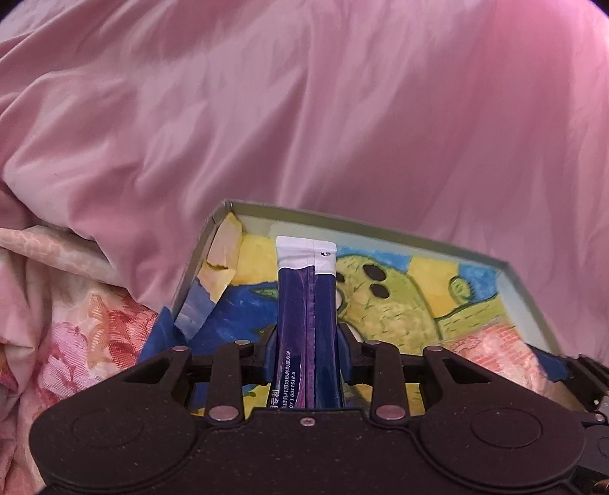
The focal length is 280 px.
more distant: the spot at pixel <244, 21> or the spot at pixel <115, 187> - the spot at pixel <244, 21>
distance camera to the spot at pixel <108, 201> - 0.190m
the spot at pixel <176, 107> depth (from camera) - 0.262m
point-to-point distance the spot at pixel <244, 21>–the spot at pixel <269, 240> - 0.278m
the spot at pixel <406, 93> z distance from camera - 0.227m
